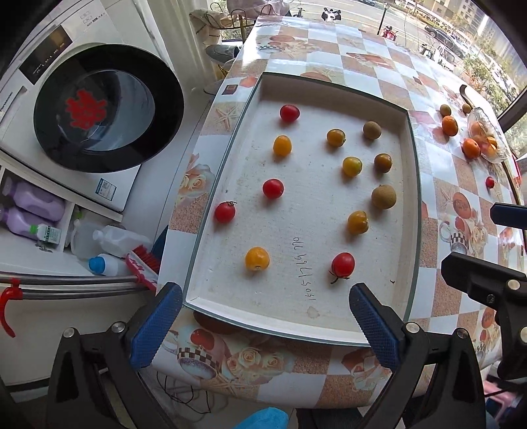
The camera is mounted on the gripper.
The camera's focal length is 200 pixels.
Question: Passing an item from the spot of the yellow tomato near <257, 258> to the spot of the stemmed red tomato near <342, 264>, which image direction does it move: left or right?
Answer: Right

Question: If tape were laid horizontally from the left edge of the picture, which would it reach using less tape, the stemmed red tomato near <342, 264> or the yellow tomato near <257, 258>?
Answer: The yellow tomato

